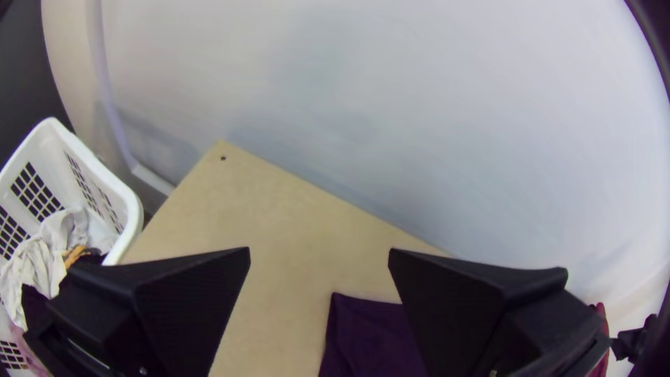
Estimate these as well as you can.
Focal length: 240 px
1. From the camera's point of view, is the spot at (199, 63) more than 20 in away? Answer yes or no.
No
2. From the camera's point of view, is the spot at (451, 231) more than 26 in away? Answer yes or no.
No
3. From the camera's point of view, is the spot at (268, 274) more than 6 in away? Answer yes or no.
Yes
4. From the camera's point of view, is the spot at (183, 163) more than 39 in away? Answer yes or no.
No
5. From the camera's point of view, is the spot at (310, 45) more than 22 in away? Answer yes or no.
No
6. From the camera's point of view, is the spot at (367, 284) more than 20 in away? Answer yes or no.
No
